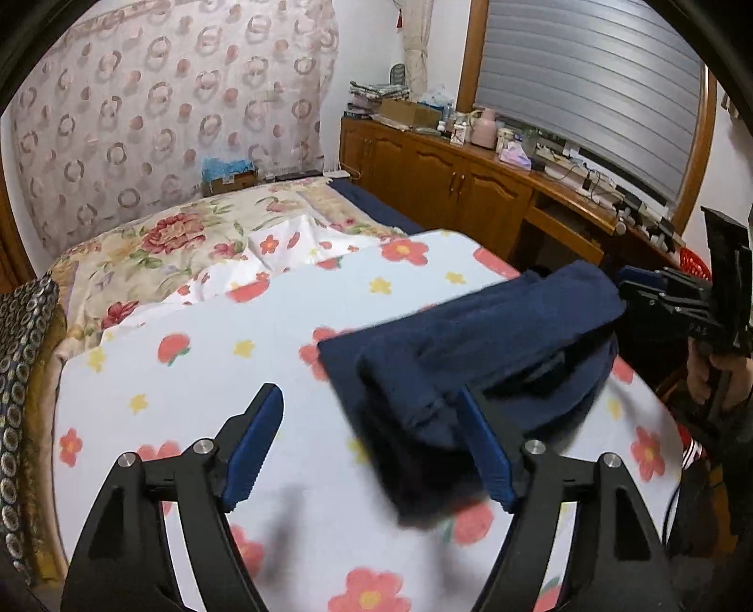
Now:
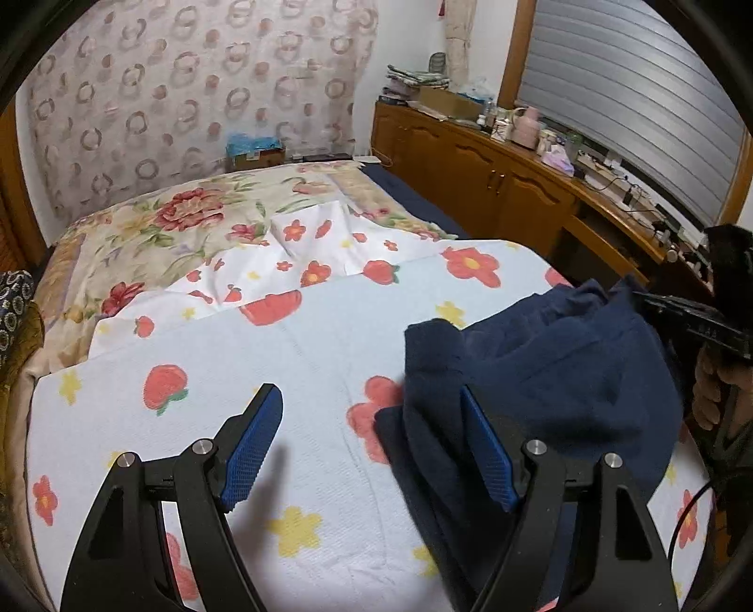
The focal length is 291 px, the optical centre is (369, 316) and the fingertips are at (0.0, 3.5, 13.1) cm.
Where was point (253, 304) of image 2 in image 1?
[232, 292]
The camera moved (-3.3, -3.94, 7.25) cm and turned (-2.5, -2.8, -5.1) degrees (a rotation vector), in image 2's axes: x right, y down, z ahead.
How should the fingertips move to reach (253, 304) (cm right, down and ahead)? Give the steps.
Match in image 1: (232, 292)
Lens distortion: too large to triangulate
Estimated depth ~ 19.4 cm
Right of the camera ~ -8.2 cm
Down from the camera ~ -0.8 cm
Offset = (right, down, depth) - fingertips = (-8.2, -0.8, 19.4) - (0.0, 3.5, 13.1) = (-8.2, -4.3, 6.3) cm
Would closing now pinch that exact spot? no
